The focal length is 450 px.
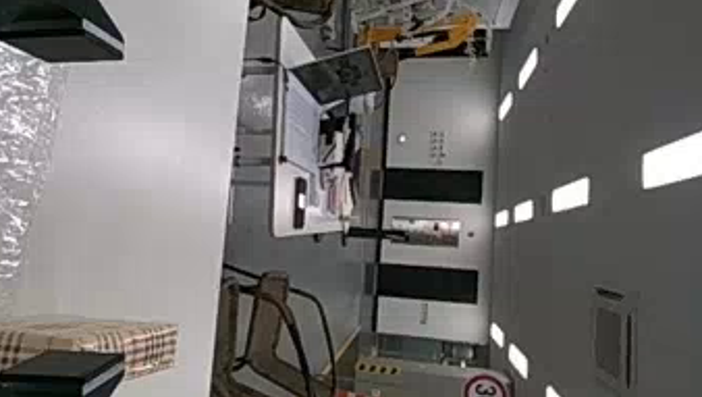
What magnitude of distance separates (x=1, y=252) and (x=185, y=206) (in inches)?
10.86

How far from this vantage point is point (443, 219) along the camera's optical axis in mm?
9934

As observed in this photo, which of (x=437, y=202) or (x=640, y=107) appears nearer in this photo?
(x=640, y=107)

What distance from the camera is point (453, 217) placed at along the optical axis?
9.885m

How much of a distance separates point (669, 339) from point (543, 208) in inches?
131.66

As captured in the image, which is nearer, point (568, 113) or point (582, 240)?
point (582, 240)

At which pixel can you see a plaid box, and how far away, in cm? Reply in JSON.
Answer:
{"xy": [73, 339], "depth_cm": 22.8}

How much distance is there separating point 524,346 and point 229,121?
23.371 ft

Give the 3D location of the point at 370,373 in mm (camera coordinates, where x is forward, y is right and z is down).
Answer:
(7780, 335, 3025)

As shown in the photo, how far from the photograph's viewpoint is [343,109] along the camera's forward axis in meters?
1.589

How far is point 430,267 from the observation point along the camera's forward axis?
10.043m

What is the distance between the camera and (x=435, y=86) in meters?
9.728

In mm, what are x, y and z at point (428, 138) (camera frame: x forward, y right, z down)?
(9797, 1663, -1294)

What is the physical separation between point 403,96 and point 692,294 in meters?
7.633

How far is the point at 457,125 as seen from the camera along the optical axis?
9695mm

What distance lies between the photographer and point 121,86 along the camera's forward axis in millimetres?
412

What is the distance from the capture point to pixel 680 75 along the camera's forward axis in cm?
313.6

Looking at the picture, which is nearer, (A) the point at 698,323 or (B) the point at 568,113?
(A) the point at 698,323
